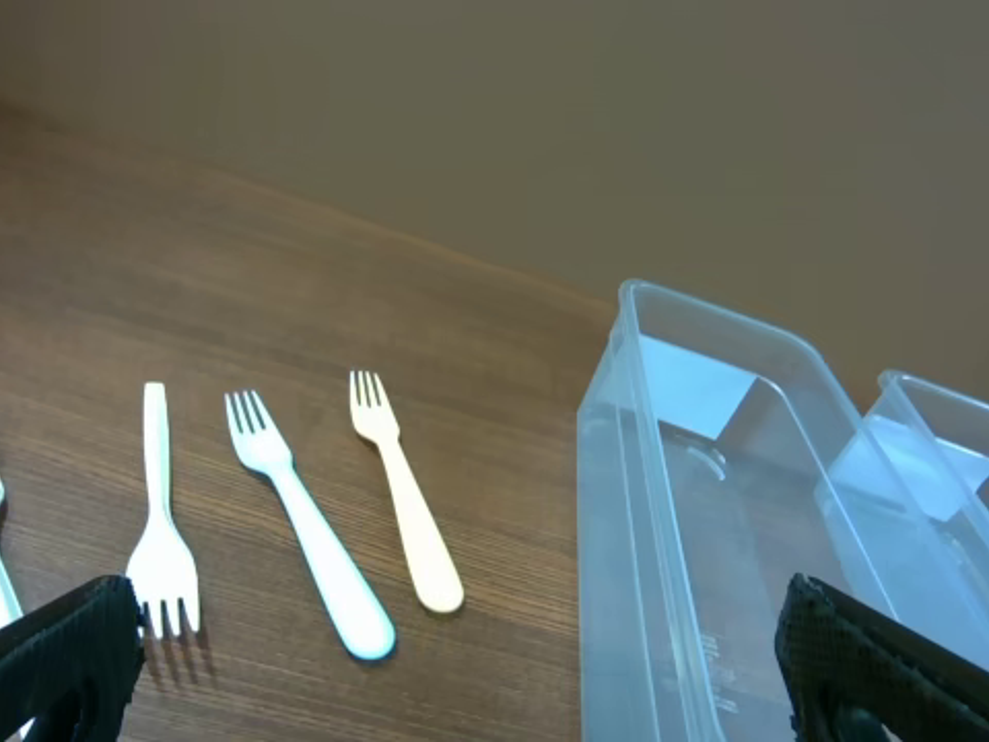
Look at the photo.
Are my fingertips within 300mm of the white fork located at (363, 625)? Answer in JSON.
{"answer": true}
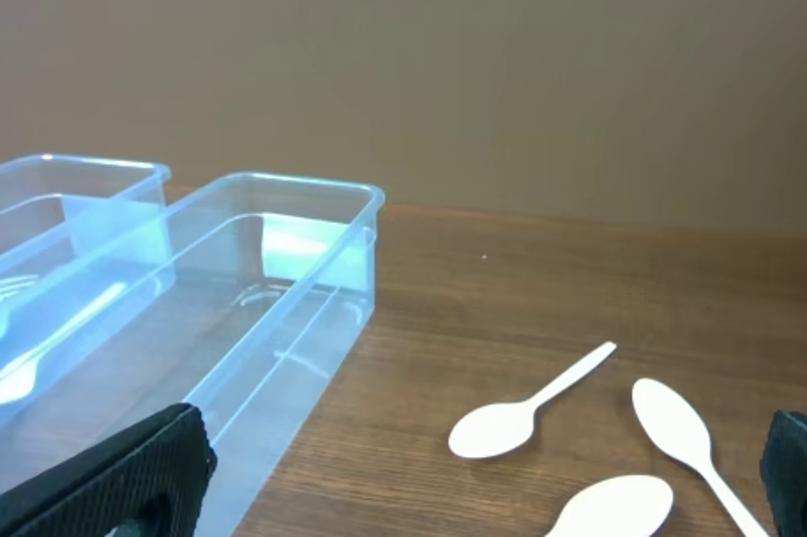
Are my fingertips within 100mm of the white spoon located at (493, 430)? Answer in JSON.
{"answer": false}
